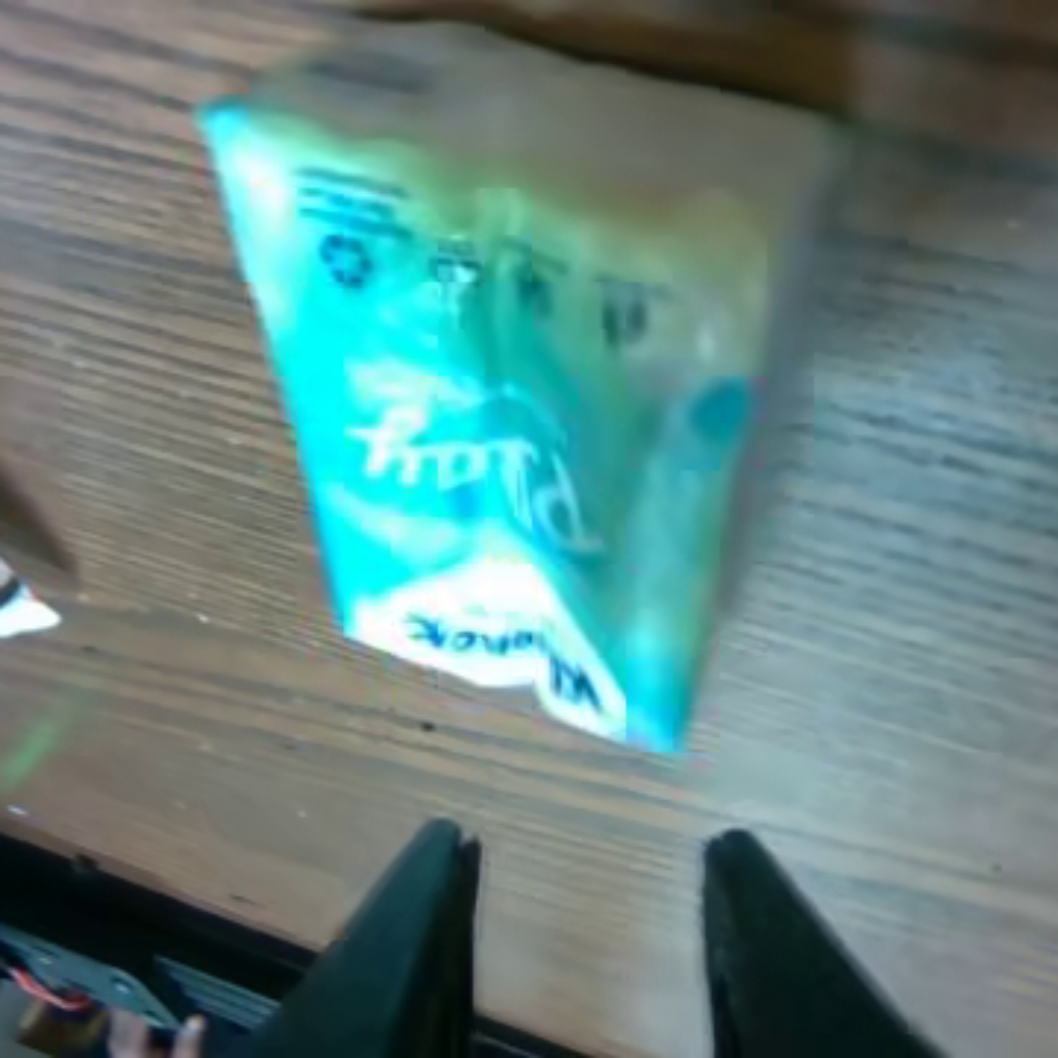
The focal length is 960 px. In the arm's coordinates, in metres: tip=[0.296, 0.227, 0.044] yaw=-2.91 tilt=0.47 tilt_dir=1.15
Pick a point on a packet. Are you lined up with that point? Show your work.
Packet: at (518, 216)
Spot straight below the gripper: (660, 738)
Error right in the image ≈ -0.016 m
Error up in the image ≈ 0.056 m
Image right, in the arm's axes = (cos(yaw), sin(yaw)) = (cos(-2.91), sin(-2.91)) = (-0.973, -0.230)
Image up, in the arm's axes = (-sin(yaw), cos(yaw)) = (0.230, -0.973)
Move = error right · image right + error up · image up = -0.016 · (-0.973, -0.230) + 0.056 · (0.230, -0.973) = (0.028, -0.051) m
Goal = tip + move = (0.296, 0.227) + (0.028, -0.051) = (0.324, 0.176) m
Distance to move = √(0.028² + (-0.051)²) = 0.058 m
Lined up (within 0.02 m)? 0.058 ≥ 0.02, so no
